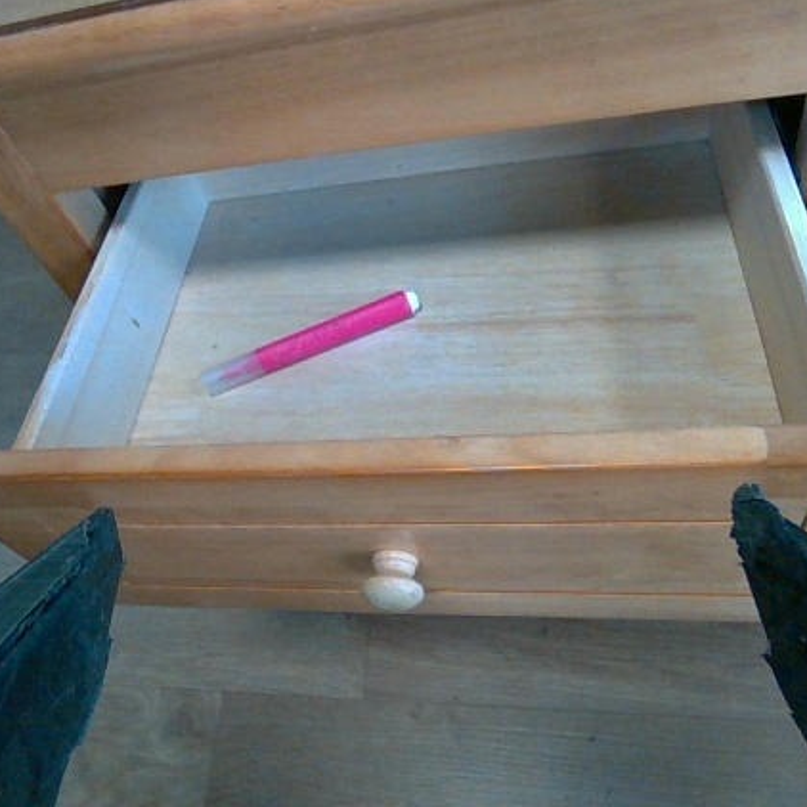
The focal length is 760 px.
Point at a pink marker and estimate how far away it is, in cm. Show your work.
Pixel: (312, 343)
Edge pixels: (205, 386), (418, 299)
Span in pixels = √((418 - 205)² + (386 - 299)²) = 230 px
Actual span ≈ 13.2 cm
Depth = focal length × actual span / span in pixels = 760 × 13.2 / 230 = 43.6 cm
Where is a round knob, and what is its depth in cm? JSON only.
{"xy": [392, 580], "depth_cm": 29.6}
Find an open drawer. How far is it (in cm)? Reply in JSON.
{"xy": [392, 473], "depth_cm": 25.8}
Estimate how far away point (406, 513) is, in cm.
28.0
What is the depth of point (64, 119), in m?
0.367
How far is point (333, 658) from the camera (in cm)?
63.9
